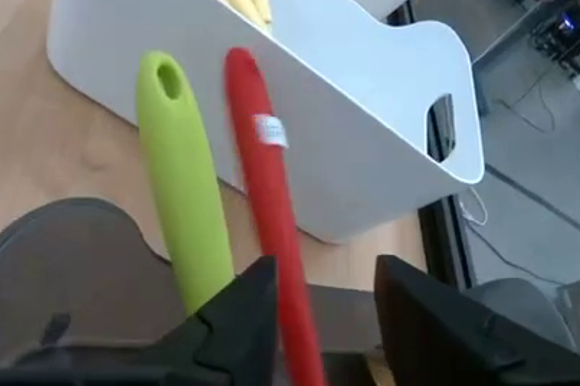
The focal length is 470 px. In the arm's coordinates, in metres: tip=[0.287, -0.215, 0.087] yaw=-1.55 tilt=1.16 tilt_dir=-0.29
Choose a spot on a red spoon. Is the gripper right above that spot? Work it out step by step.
Red spoon: at (281, 221)
Going straight down, the gripper lands at: (154, 383)
Gap right in the image ≈ -0.003 m
Gap up in the image ≈ 0.023 m
Image right, in the arm's axes = (cos(yaw), sin(yaw)) = (cos(-1.55), sin(-1.55)) = (0.021, -1.000)
Image up, in the arm's axes = (-sin(yaw), cos(yaw)) = (1.000, 0.021)
Move = gap right · image right + gap up · image up = -0.003 · (0.021, -1.000) + 0.023 · (1.000, 0.021) = (0.023, 0.003) m
Goal = tip + move = (0.287, -0.215) + (0.023, 0.003) = (0.310, -0.212) m
Distance to move = √(0.023² + 0.003²) = 0.023 m
Lined up (within 0.02 m)? 0.023 ≥ 0.02, so no
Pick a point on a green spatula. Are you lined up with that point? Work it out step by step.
Green spatula: at (184, 177)
Going straight down, the gripper lands at: (154, 383)
Gap right in the image ≈ -0.031 m (measured in the arm's xy plane; from this camera angle, the point appears right of the landing spot)
Gap up in the image ≈ 0.026 m
Image right, in the arm's axes = (cos(yaw), sin(yaw)) = (cos(-1.55), sin(-1.55)) = (0.021, -1.000)
Image up, in the arm's axes = (-sin(yaw), cos(yaw)) = (1.000, 0.021)
Move = gap right · image right + gap up · image up = -0.031 · (0.021, -1.000) + 0.026 · (1.000, 0.021) = (0.025, 0.032) m
Goal = tip + move = (0.287, -0.215) + (0.025, 0.032) = (0.312, -0.183) m
Distance to move = √(0.025² + 0.032²) = 0.041 m
Lined up (within 0.02 m)? 0.041 ≥ 0.02, so no
